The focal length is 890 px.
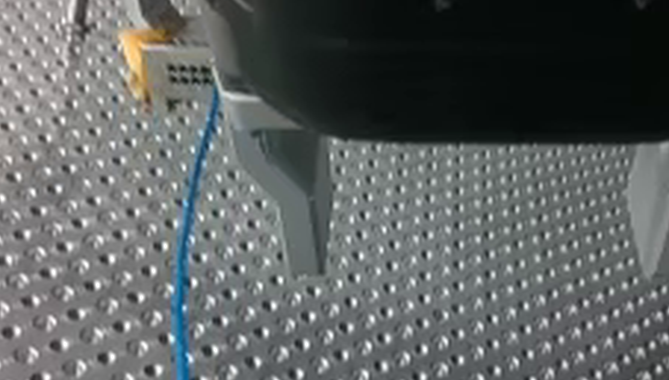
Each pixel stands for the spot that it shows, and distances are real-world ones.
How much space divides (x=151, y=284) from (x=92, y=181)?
81 mm

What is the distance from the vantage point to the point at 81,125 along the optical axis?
52.9 cm

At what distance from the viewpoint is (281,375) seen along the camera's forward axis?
41.6 centimetres

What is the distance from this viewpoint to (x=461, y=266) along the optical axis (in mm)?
526

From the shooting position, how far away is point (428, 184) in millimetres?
589

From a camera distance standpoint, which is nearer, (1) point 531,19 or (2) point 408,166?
(1) point 531,19

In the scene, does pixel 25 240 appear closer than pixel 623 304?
Yes

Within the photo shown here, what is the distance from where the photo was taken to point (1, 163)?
0.48 metres

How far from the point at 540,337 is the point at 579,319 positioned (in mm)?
38

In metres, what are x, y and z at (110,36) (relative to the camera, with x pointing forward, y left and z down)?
(0.621, 0.150, -0.103)

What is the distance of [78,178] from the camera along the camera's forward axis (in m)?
0.49

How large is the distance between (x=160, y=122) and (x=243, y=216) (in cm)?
9.4

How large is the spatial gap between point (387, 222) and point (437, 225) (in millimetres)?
35

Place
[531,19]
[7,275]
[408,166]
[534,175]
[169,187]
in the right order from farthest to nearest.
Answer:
[534,175], [408,166], [169,187], [7,275], [531,19]

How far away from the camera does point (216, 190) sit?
0.52 meters

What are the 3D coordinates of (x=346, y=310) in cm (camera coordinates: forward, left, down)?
(46.5, -0.6, 6.3)

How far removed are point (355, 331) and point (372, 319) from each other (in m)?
0.02

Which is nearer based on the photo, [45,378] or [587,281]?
[45,378]

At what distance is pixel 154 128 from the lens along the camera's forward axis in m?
0.55

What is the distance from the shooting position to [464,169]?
2.033 ft

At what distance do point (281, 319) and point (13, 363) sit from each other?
12.4 centimetres

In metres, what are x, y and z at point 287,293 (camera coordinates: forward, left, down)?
(0.464, 0.024, 0.053)

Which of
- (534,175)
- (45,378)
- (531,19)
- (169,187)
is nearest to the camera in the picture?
(531,19)
